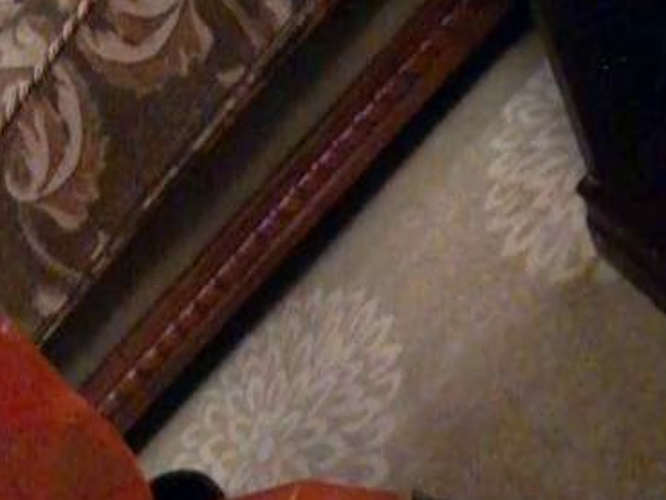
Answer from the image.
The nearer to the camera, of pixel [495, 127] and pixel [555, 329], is pixel [555, 329].
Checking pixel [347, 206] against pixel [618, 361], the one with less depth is pixel [618, 361].
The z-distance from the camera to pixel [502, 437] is 58.3 centimetres.
